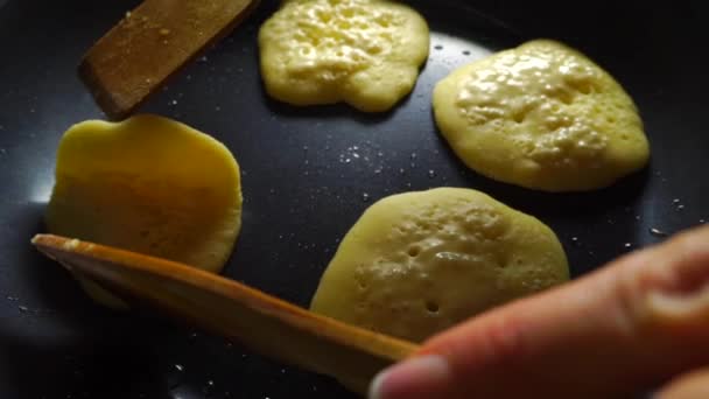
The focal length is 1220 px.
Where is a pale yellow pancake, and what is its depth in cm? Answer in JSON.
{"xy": [436, 263], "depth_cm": 44.0}
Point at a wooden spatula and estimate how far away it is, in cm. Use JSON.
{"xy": [231, 312], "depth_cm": 38.7}
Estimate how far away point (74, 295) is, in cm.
45.2
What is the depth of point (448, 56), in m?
0.54
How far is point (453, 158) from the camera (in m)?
0.50
